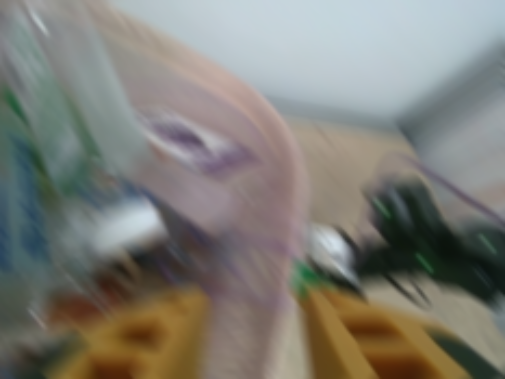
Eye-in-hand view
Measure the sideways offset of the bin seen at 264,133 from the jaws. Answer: Right: 0.01 metres
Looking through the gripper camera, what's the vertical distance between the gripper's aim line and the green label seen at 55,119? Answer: Up: 0.03 metres
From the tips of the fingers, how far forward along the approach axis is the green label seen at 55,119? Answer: 0.11 metres
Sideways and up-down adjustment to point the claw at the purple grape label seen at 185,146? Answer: Left: 0.05 metres / up: 0.00 metres
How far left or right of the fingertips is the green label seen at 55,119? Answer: Left: 0.11 metres
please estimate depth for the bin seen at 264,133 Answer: 0.24 metres
